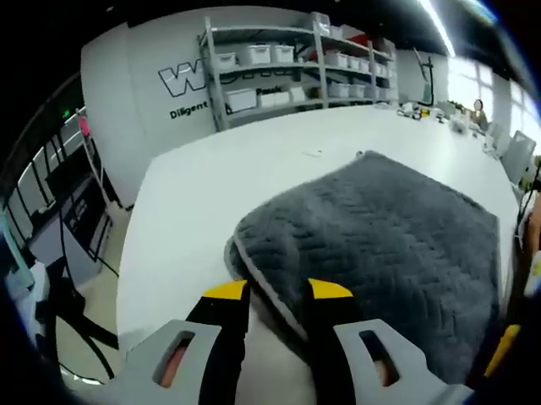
The range from the camera to the point at 215,201 is 0.315 metres.
The z-distance from the camera to the point at 152,140 is 1.877 metres.
From where the picture was taken, the point at 231,208 is about 0.288 metres away.
